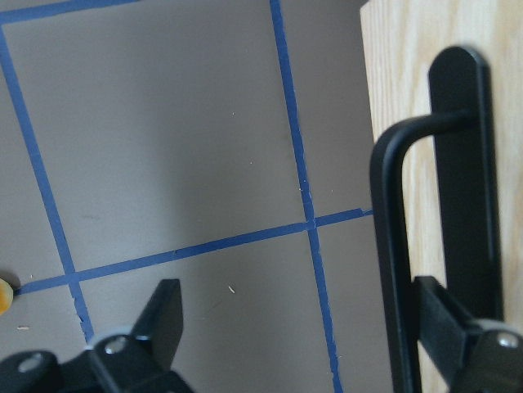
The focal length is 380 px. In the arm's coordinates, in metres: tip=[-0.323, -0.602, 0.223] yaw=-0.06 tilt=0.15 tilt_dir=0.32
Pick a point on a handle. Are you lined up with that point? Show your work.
Handle: at (385, 246)
Spot straight below the gripper: (253, 202)
Offset right in the picture ≈ 0.028 m
Offset up in the picture ≈ 0.024 m (as if seen from straight overhead; perspective puts the point's pixel below the landing spot)
Picture right, in the arm's axes = (cos(yaw), sin(yaw)) = (cos(-0.06), sin(-0.06)) = (0.998, -0.060)
Picture up, in the arm's axes = (-sin(yaw), cos(yaw)) = (0.060, 0.998)
Move = offset right × picture right + offset up × picture up = 0.028 × (0.998, -0.060) + 0.024 × (0.060, 0.998) = (0.029, 0.022) m
New position = tip + move = (-0.323, -0.602) + (0.029, 0.022) = (-0.294, -0.580) m
Length of the move = √(0.029² + 0.022²) = 0.036 m
Lined up (within 0.02 m)? 0.036 ≥ 0.02, so no
